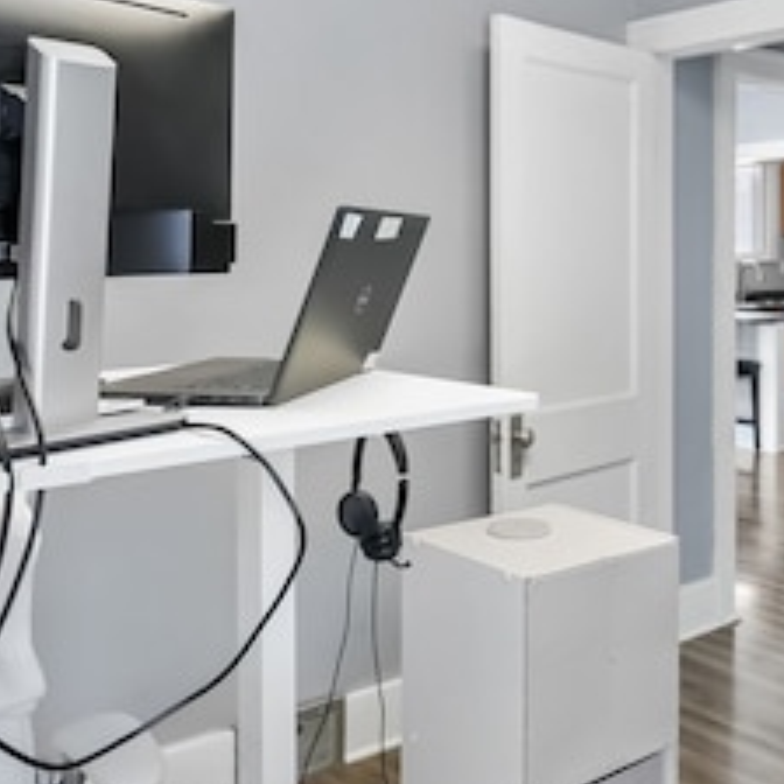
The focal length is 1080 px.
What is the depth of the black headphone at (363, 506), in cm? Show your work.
Opposite edges: (389, 432), (377, 564)
Actual span parallel to the image plane ≈ 20.1 cm
Span in pixels = √((389 − 377)² + (564 − 432)²) = 133 px
Depth = focal length × actual span ÷ span in pixels = 1080 × 20.1 ÷ 133 = 163.2 cm
